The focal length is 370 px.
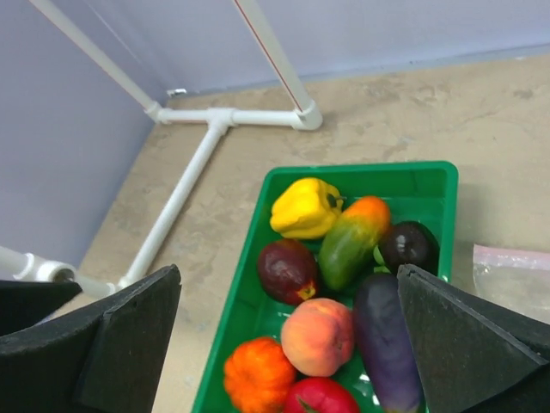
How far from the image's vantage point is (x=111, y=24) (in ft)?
2.524

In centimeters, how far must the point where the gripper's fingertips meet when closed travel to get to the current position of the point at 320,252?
30.2

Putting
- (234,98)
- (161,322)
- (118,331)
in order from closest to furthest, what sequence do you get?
(118,331) → (161,322) → (234,98)

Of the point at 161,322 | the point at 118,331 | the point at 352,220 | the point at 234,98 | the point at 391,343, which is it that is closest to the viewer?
the point at 118,331

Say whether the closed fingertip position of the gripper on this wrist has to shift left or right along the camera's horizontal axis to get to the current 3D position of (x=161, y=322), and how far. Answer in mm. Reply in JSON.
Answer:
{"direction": "left", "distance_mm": 44}

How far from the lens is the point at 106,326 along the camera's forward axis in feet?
0.301

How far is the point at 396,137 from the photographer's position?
20.94 inches

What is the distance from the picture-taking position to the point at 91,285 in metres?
0.533

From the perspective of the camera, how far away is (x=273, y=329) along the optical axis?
46.9 cm

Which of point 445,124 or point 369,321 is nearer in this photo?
point 369,321

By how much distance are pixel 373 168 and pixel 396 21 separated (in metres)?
0.273

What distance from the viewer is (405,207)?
0.465m

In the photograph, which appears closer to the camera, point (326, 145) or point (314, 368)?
point (314, 368)

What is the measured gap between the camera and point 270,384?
37.7 cm

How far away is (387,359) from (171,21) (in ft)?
2.234

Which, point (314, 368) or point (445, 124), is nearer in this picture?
point (314, 368)

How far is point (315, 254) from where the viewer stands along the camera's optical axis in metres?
0.479

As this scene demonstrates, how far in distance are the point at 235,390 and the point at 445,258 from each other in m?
0.256

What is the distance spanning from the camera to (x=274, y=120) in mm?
633

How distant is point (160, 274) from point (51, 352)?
0.060 meters

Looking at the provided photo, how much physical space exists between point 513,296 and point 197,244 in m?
0.439

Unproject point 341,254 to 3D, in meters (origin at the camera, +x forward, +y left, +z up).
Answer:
(0.422, -0.076, -0.054)

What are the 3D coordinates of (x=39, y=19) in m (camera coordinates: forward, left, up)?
(0.657, 0.402, 0.320)

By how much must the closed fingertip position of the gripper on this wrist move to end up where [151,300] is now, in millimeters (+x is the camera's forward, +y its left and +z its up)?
(-28, 45, -2)

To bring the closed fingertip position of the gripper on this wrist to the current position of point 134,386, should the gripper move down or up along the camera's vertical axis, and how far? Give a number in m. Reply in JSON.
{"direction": "down", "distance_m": 0.023}

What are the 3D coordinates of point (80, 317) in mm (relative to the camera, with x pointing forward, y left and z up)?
(93, 48, -27)

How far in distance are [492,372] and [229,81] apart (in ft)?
2.623
